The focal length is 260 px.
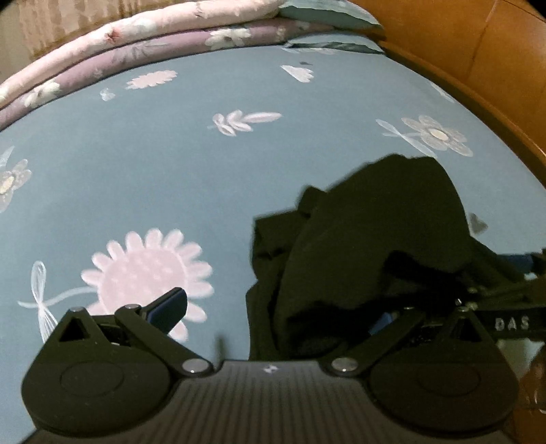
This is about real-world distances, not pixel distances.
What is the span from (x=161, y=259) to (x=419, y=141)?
47.0cm

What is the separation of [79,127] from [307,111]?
513 mm

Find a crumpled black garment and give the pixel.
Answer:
[375, 239]

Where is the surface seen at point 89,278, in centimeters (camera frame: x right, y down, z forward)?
(-19.9, 5.4, 22.6)

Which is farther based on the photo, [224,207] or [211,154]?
[211,154]

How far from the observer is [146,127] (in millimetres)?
400

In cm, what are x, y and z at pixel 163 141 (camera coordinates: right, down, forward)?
(-17.2, -14.3, 37.0)

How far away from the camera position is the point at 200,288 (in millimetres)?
230

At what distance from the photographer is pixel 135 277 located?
0.233 m

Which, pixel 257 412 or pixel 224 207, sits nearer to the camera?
pixel 257 412

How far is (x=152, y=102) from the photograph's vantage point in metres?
0.469

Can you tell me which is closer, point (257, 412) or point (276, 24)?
point (257, 412)

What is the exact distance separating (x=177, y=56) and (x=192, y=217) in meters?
0.798

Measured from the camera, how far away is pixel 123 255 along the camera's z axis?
24.7 centimetres

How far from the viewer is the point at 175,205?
290 millimetres

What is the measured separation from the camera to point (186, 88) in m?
0.506

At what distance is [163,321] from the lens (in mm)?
106

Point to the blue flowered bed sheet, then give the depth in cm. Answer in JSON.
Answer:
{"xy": [204, 170], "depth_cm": 32.6}

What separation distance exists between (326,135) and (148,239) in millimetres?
306
